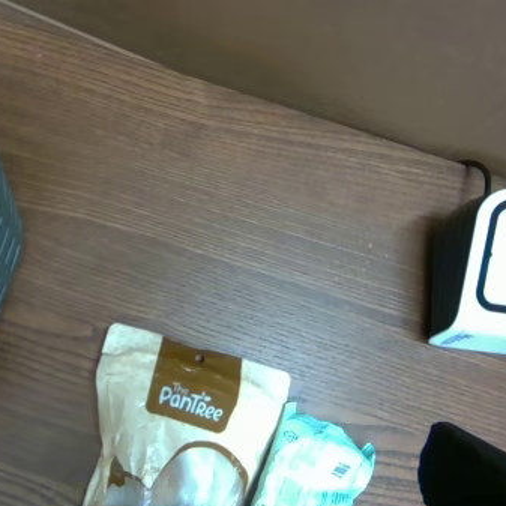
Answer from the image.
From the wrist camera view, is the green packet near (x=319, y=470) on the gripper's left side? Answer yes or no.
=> No.
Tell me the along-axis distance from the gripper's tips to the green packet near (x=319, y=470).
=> 19.8 centimeters.
